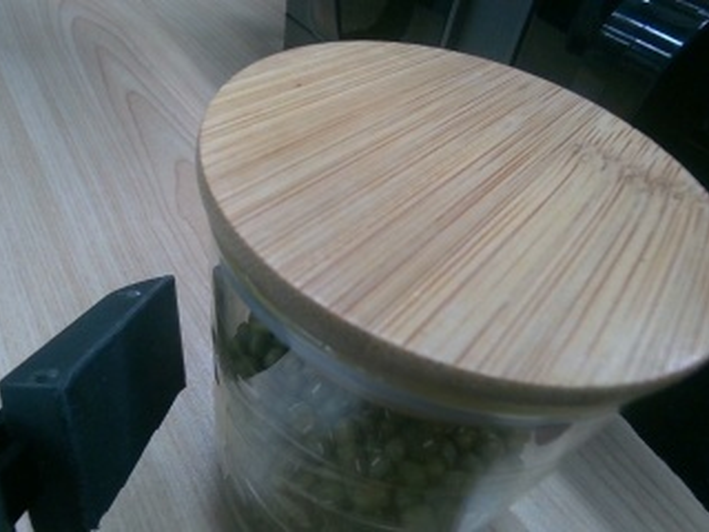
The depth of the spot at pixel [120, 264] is 6 inches.
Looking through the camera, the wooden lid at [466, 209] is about 2 inches away.
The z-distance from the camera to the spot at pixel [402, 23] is 7 inches.
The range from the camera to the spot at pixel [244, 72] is 3 inches.
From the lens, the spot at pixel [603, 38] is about 4 inches away.
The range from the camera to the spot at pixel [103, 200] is 7 inches.
